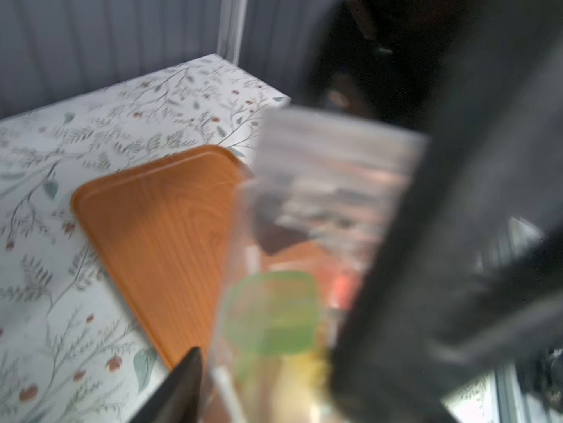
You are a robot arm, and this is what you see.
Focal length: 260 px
### Tell me which of the spot at (123, 9) and the spot at (63, 161) is more distant from the lens.
The spot at (123, 9)

### depth check: the spot at (136, 321) beyond the spot at (184, 222)?
Nope

### Which is more close to camera, the spot at (174, 226) or the spot at (25, 389)?
The spot at (25, 389)

### How far do you reckon the spot at (63, 161) is from the spot at (171, 0)? Round it.
Around 36 cm

